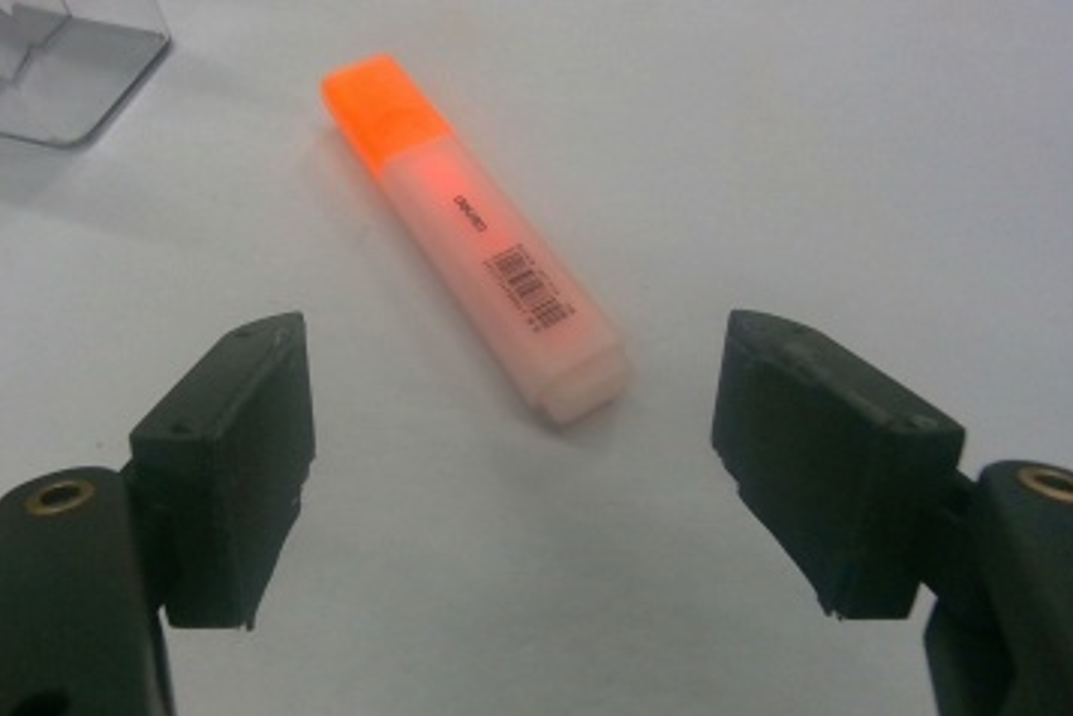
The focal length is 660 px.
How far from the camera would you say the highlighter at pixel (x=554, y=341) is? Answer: From the viewpoint of this photo, the highlighter at pixel (x=554, y=341) is 139 millimetres away.
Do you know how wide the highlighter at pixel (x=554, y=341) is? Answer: The highlighter at pixel (x=554, y=341) measures 24 millimetres across.
